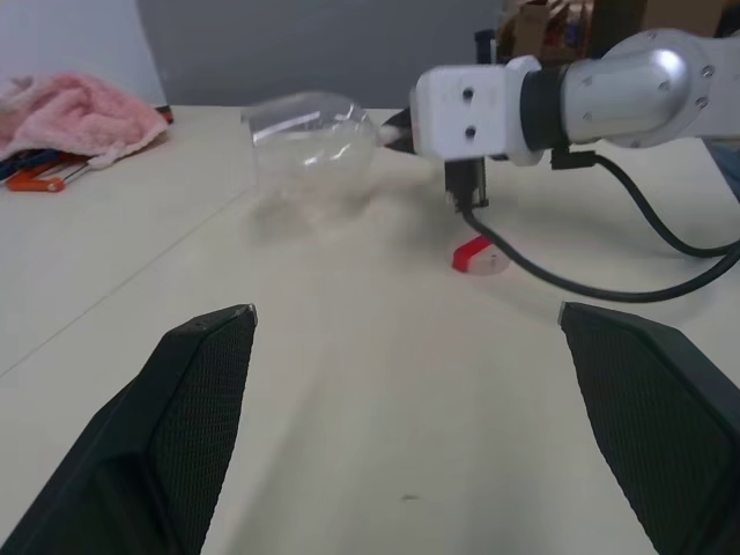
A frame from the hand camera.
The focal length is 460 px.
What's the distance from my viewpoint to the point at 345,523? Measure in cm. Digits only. 16.5
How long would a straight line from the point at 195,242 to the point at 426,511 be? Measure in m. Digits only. 0.269
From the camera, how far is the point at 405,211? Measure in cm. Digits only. 36.7
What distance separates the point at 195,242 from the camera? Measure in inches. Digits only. 13.9
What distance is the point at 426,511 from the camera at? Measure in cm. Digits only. 16.7
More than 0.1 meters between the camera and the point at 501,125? yes
